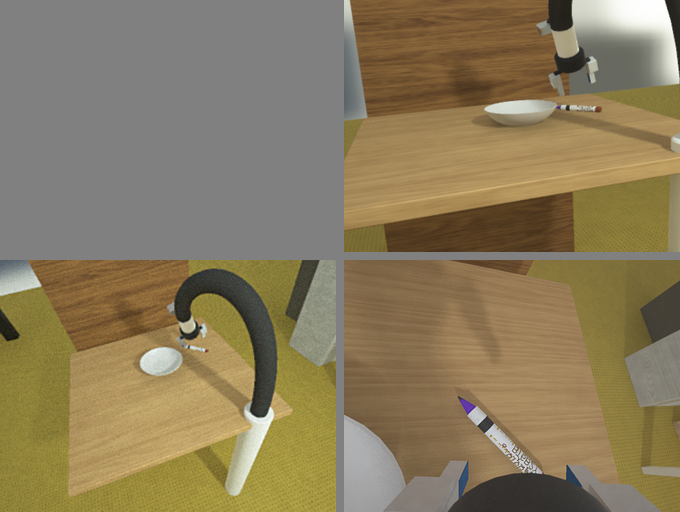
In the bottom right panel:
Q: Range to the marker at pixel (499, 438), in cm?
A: roughly 21.0 centimeters
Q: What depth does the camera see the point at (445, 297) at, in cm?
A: roughly 26.0 centimeters
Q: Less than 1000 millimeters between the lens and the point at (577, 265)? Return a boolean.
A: false
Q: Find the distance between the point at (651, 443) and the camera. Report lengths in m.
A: roughly 1.329 meters
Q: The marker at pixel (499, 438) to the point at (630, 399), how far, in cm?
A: roughly 143.7 centimeters
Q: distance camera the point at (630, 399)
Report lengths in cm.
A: roughly 139.4 centimeters
